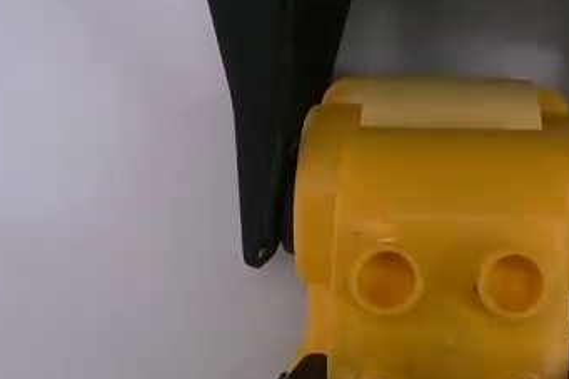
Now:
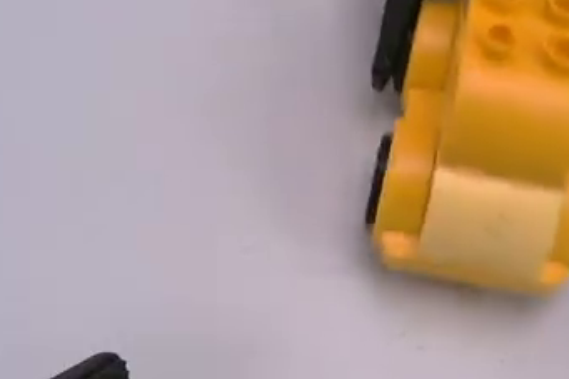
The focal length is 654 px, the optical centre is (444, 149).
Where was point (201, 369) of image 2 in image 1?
out of view
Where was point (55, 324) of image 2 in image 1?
out of view
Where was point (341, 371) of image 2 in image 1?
out of view
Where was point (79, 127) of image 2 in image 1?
out of view
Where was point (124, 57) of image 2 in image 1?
out of view
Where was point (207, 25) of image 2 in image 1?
out of view
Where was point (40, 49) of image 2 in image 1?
out of view
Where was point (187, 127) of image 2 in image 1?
out of view
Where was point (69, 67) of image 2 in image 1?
out of view
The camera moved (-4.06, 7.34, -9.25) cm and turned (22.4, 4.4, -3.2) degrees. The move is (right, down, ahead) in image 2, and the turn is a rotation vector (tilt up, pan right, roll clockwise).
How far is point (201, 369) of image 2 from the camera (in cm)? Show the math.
Match in image 1: out of view, so can't triangulate
Estimated depth ≈ 16.4 cm
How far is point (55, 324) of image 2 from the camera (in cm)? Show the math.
Match in image 1: out of view, so can't triangulate
Estimated depth ≈ 16.5 cm
